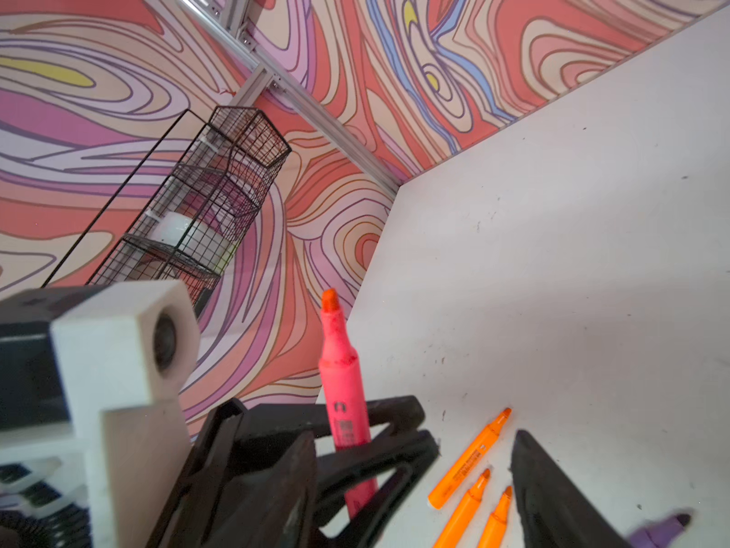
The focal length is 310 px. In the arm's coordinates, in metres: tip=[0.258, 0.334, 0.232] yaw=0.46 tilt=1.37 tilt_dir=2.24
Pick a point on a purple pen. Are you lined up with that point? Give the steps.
Purple pen: at (666, 526)
Spot straight below the gripper: (640, 536)
Gap right in the picture ≈ 0.018 m
Gap up in the picture ≈ 0.002 m
Picture right, in the arm's axes = (cos(yaw), sin(yaw)) = (cos(0.46), sin(0.46)) = (0.896, 0.444)
Picture up, in the arm's axes = (-sin(yaw), cos(yaw)) = (-0.444, 0.896)
Move = gap right × picture right + gap up × picture up = 0.018 × (0.896, 0.444) + 0.002 × (-0.444, 0.896) = (0.015, 0.010) m
Target = tip + move = (0.258, 0.334) + (0.015, 0.010) = (0.273, 0.344) m
Distance to move = √(0.015² + 0.010²) = 0.018 m
Lined up (within 0.02 m)? 0.018 < 0.02, so yes
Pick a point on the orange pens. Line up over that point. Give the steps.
Orange pens: at (466, 462)
Spot straight below the gripper: (640, 536)
Gap right in the picture ≈ -0.121 m
Gap up in the picture ≈ 0.064 m
Picture right, in the arm's axes = (cos(yaw), sin(yaw)) = (cos(0.46), sin(0.46)) = (0.896, 0.444)
Picture up, in the arm's axes = (-sin(yaw), cos(yaw)) = (-0.444, 0.896)
Move = gap right × picture right + gap up × picture up = -0.121 × (0.896, 0.444) + 0.064 × (-0.444, 0.896) = (-0.137, 0.004) m
Target = tip + move = (0.258, 0.334) + (-0.137, 0.004) = (0.121, 0.338) m
Distance to move = √((-0.137)² + 0.004²) = 0.137 m
Lined up already (within 0.02 m)? 0.137 ≥ 0.02, so no
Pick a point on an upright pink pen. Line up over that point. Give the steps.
Upright pink pen: at (341, 379)
Spot straight below the gripper: (640, 536)
Gap right in the picture ≈ -0.018 m
Gap up in the picture ≈ 0.022 m
Picture right, in the arm's axes = (cos(yaw), sin(yaw)) = (cos(0.46), sin(0.46)) = (0.896, 0.444)
Picture up, in the arm's axes = (-sin(yaw), cos(yaw)) = (-0.444, 0.896)
Move = gap right × picture right + gap up × picture up = -0.018 × (0.896, 0.444) + 0.022 × (-0.444, 0.896) = (-0.026, 0.012) m
Target = tip + move = (0.258, 0.334) + (-0.026, 0.012) = (0.232, 0.346) m
Distance to move = √((-0.026)² + 0.012²) = 0.029 m
Lined up already (within 0.02 m)? 0.029 ≥ 0.02, so no
